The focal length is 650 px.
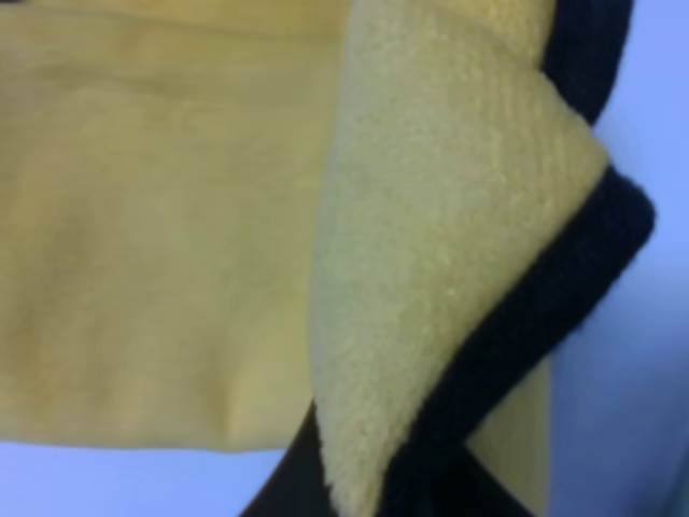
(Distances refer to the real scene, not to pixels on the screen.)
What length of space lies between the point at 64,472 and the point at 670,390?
0.20 m

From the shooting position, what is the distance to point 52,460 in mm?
212

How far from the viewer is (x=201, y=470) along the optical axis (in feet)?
0.71

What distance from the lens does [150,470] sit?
21.6 cm

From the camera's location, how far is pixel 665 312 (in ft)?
0.73

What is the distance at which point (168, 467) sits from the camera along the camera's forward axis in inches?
8.51

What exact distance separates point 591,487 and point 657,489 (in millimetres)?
25

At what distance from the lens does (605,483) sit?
0.23 meters

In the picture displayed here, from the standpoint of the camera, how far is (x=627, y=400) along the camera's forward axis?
228 mm

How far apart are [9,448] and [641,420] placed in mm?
210

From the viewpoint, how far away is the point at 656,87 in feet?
0.68

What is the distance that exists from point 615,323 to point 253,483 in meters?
0.13

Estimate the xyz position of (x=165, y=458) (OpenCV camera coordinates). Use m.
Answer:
(-0.059, 0.065, 0.215)

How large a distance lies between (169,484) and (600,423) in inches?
5.79

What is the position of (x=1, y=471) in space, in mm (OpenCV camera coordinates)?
(-110, 68, 211)

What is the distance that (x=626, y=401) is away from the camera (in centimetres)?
22.8

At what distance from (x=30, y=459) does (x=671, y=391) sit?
21.4cm

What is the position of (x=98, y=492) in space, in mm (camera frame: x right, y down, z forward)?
(-81, 76, 216)
